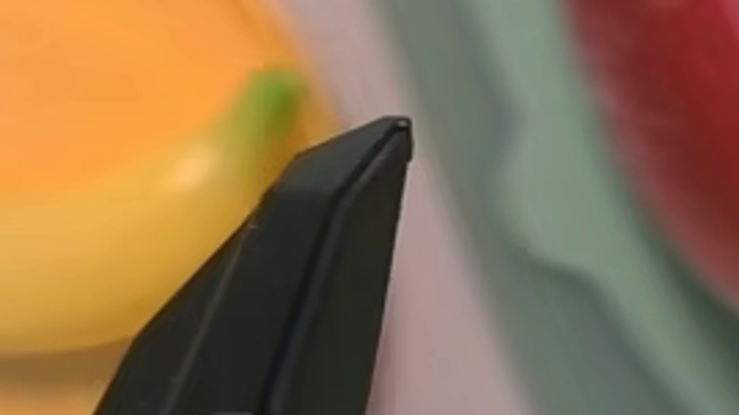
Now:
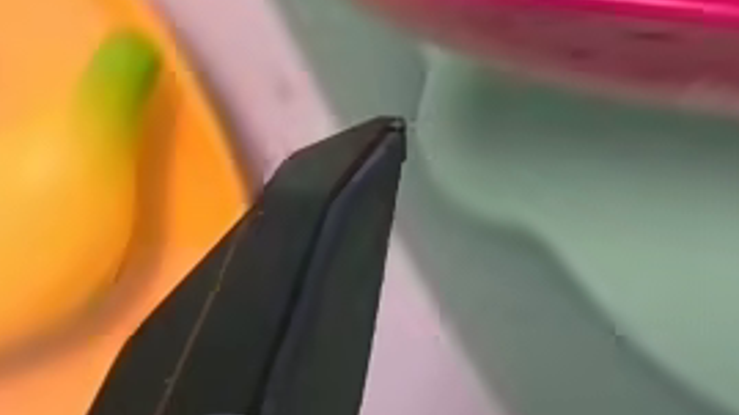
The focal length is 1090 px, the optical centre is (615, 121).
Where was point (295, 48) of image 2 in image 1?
[408, 102]
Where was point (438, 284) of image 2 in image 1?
[502, 322]
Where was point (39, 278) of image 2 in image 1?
[170, 262]
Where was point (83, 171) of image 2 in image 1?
[222, 174]
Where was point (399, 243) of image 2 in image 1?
[473, 282]
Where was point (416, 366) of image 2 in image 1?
[474, 400]
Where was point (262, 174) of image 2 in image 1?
hidden
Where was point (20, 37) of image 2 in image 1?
[190, 74]
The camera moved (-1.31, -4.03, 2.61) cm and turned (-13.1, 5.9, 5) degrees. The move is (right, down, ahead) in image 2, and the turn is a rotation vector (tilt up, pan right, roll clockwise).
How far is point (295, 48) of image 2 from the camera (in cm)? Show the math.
Match in image 1: (408, 102)
Lens distortion: small
Without the rotation = (408, 102) rotated by (13.1, -5.9, -5) degrees = (268, -132)
Parallax in y = -132 - 48 = -180 px
Pixels from centre = -132 - 121 = -253 px
Depth = (focal length * move down - pixels from centre * move ahead) / parallax = (1090 * (-4.03) - (-253) * 2.61) / (-180) = (-4392.7 - (-660.33)) / (-180) = -3732.37 / (-180) = 20.7 cm
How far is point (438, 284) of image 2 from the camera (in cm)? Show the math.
Match in image 1: (502, 322)
Lens distortion: small
Without the rotation = (502, 322) rotated by (13.1, -5.9, -5) degrees = (397, 86)
Parallax in y = 86 - 284 = -198 px
Pixels from centre = 86 - 121 = -35 px
Depth = (focal length * move down - pixels from centre * move ahead) / parallax = (1090 * (-4.03) - (-35) * 2.61) / (-198) = (-4392.7 - (-91.35)) / (-198) = -4301.35 / (-198) = 21.7 cm
